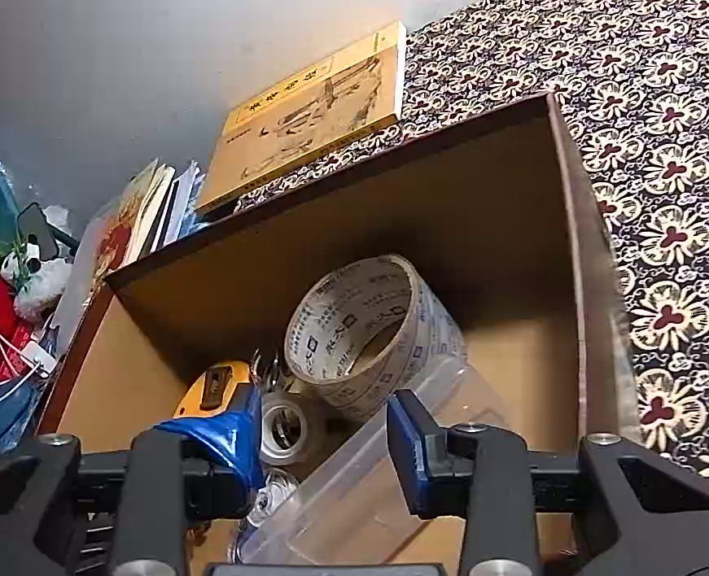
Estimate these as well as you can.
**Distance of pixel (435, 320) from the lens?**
roughly 30.3 cm

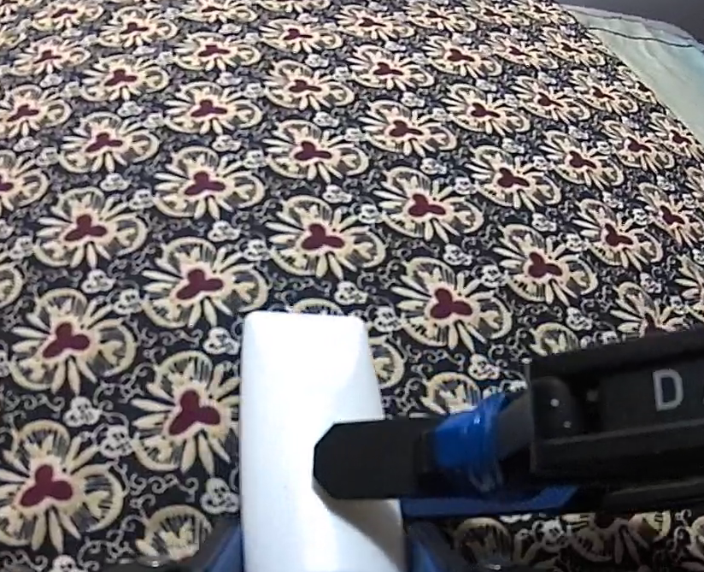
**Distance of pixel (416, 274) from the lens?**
roughly 23.4 cm

